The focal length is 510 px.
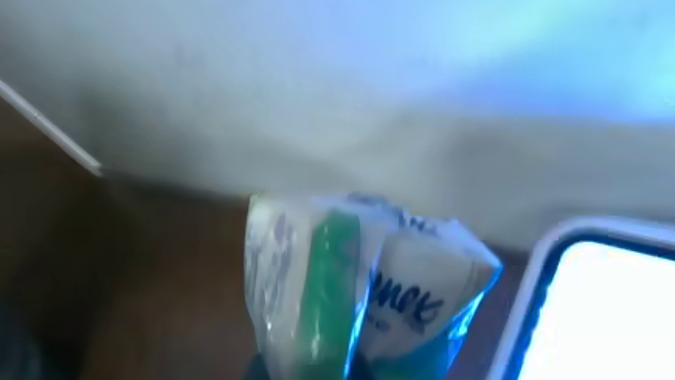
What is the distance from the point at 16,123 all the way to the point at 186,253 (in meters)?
0.441

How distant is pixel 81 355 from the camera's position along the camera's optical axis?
1.629 ft

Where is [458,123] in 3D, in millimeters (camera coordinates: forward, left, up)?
(271, -64, 35)

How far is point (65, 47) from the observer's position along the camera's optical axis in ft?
1.549

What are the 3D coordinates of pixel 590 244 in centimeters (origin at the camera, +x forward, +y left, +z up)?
(20.7, -10.1, -2.2)

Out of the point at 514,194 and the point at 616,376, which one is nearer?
the point at 616,376

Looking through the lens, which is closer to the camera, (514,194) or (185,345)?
(514,194)

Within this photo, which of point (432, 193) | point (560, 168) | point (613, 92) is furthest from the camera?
point (432, 193)

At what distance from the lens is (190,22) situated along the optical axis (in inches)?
12.68

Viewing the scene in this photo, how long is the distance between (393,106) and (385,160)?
0.058m

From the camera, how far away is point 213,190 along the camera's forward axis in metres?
0.582

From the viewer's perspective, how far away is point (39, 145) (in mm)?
763

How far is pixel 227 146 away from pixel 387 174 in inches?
7.05

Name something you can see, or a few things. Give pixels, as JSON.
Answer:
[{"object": "green-and-white foil packet", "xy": [349, 307]}]

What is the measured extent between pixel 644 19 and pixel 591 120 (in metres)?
0.055

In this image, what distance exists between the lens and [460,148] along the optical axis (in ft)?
0.941

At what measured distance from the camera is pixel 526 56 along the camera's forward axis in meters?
0.213

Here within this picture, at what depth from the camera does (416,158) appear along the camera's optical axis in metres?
0.319
